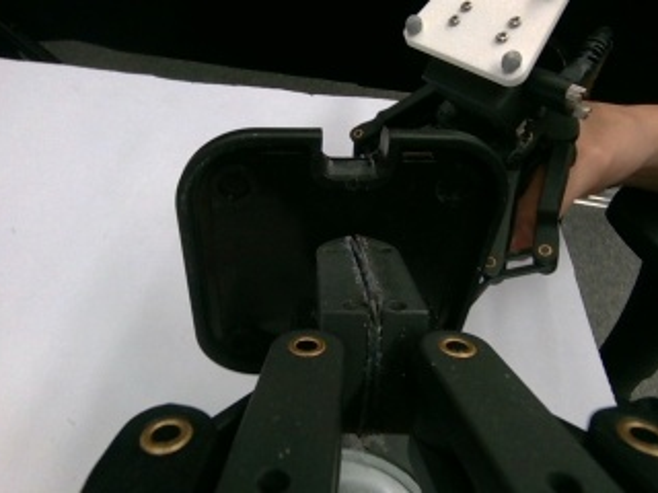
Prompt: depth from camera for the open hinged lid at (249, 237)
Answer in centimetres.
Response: about 10.2 centimetres

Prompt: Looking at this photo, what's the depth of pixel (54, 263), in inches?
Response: about 9.9 inches

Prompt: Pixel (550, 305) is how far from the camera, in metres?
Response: about 0.264 metres

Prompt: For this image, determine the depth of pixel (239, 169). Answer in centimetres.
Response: about 8.3 centimetres

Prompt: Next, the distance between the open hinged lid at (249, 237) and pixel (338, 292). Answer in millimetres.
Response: about 30 millimetres

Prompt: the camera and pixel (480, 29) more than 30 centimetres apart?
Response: no

